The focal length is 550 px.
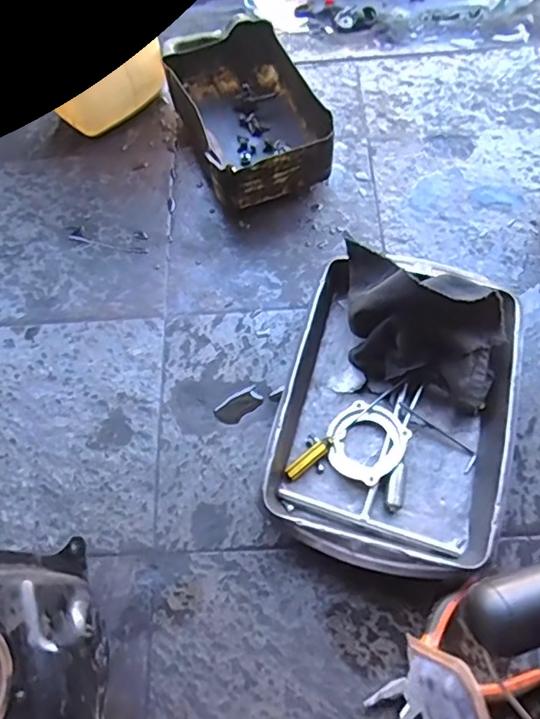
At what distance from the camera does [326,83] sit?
0.890m

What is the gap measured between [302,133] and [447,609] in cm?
66.9

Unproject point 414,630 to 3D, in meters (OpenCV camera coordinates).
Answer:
(0.145, 0.271, 0.551)

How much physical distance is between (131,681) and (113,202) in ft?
2.021

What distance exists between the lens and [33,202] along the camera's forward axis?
0.814 metres

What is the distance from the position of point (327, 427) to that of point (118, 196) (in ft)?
1.521

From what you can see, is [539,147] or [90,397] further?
[539,147]

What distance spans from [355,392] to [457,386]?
116 mm

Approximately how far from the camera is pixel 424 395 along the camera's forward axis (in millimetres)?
655

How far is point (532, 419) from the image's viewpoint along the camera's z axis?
635 mm

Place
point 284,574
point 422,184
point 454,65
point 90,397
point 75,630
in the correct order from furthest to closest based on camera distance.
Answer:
point 454,65 > point 422,184 > point 90,397 > point 284,574 > point 75,630

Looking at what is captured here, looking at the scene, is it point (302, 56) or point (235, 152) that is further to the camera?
point (302, 56)

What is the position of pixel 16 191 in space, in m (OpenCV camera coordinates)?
(-0.381, -0.252, 0.827)

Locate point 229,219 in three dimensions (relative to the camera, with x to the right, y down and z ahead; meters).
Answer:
(-0.058, -0.200, 0.787)

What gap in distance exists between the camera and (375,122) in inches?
33.48

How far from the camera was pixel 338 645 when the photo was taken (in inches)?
21.62

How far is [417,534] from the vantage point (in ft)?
1.866

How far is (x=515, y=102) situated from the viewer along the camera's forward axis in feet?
2.783

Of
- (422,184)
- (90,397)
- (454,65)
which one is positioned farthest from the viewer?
(454,65)

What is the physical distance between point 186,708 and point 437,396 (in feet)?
1.382

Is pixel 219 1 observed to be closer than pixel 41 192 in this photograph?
No

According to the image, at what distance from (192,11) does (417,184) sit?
62.8 centimetres

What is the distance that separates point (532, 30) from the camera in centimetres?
96.2
